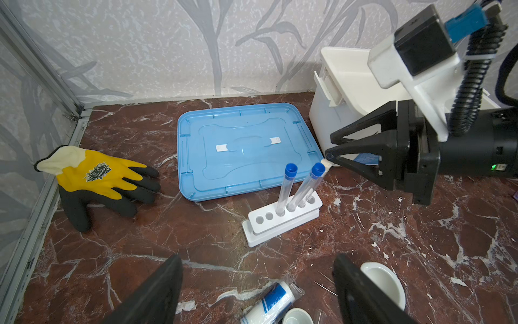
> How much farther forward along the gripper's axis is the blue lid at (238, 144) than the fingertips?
36.4 cm
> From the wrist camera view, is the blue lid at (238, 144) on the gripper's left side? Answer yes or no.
Yes
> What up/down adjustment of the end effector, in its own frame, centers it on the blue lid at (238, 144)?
Down 8.2 cm
